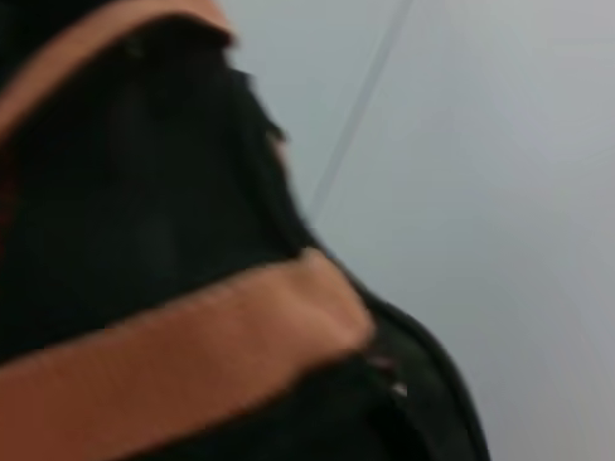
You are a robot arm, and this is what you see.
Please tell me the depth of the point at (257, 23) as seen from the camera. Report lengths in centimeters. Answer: Close to 74.2 cm.
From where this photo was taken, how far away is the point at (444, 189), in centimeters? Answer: Somewhere near 59.0 cm.
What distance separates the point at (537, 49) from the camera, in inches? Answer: 22.8 in or so.
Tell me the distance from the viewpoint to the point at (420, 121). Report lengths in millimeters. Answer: Depth: 619 mm.
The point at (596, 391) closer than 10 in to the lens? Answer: Nope.
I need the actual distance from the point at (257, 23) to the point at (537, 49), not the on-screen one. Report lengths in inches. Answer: That's roughly 11.1 in.
